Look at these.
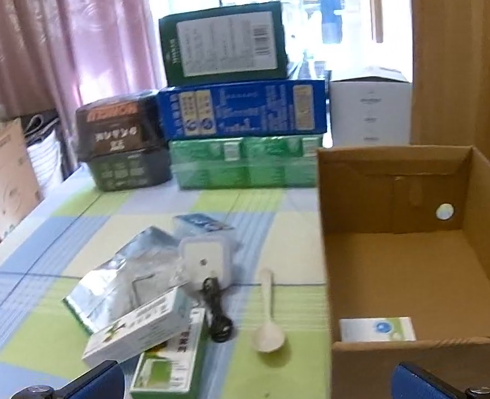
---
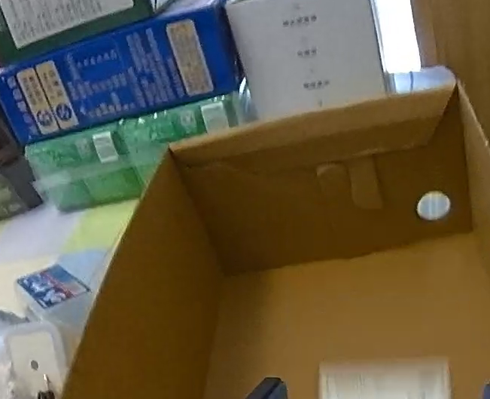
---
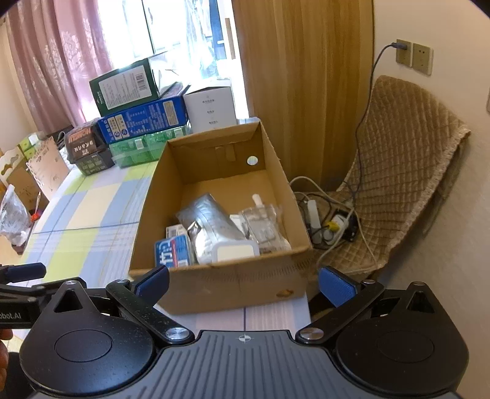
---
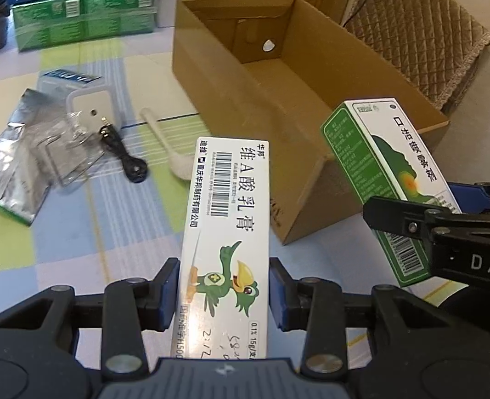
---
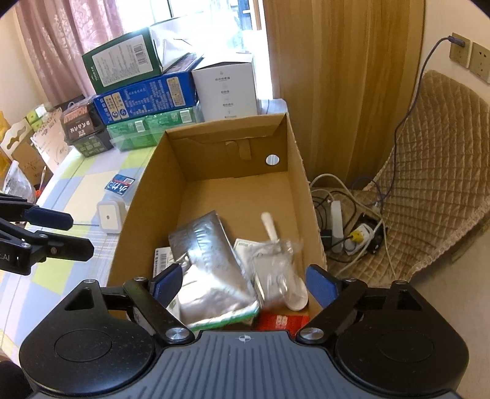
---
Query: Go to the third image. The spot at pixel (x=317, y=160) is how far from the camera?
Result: 920mm
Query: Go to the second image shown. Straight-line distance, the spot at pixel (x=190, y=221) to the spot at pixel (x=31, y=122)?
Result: 291mm
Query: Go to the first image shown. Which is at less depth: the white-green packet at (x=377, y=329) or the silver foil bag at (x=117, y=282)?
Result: the white-green packet
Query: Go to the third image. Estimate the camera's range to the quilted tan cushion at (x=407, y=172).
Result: 522mm
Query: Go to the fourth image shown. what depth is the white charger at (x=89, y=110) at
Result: 367mm
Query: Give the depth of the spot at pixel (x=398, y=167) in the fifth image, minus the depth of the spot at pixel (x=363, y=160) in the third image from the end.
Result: -145mm
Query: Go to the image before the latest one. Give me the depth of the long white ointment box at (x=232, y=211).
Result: 151mm
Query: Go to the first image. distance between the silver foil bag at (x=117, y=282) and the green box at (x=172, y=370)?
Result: 146mm
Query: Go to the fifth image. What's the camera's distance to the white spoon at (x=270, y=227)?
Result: 343mm
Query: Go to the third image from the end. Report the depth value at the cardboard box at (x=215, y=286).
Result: 255mm
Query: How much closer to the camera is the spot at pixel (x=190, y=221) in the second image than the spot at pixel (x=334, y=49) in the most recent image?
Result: 75mm
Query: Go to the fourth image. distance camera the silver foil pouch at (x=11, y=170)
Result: 292mm
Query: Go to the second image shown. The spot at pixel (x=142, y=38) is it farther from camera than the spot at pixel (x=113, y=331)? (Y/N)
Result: Y
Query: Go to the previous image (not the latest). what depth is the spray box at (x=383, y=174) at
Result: 185mm
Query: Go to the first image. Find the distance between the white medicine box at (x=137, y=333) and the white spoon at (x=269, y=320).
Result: 141mm
